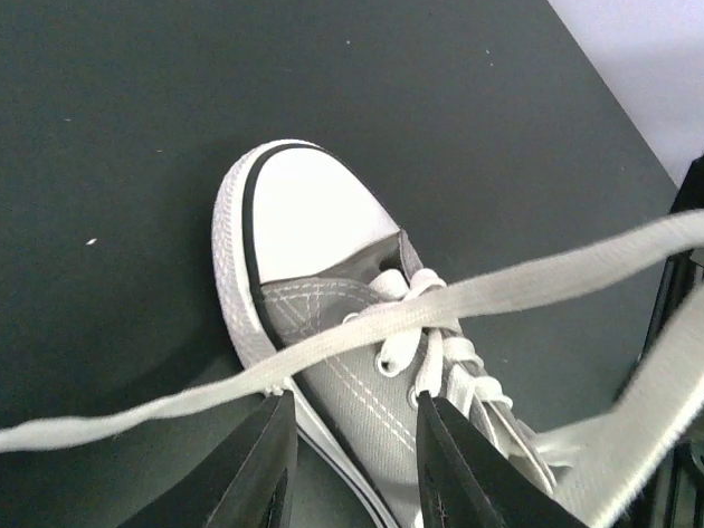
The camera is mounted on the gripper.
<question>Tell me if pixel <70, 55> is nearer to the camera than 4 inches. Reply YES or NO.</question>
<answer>NO.</answer>
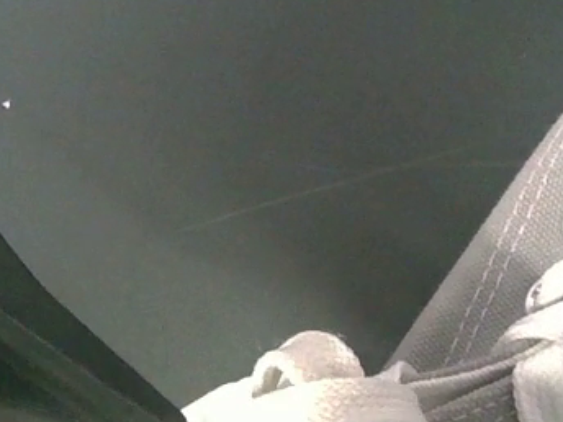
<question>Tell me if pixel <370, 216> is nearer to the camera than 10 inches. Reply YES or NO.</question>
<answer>YES.</answer>
